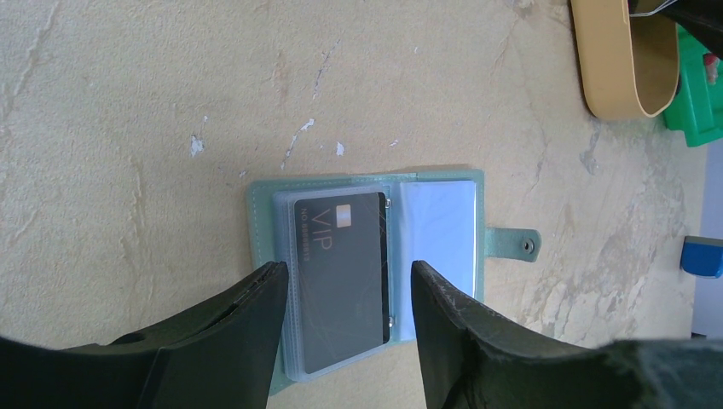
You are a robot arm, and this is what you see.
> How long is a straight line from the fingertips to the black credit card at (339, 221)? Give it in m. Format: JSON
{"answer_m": 0.039}
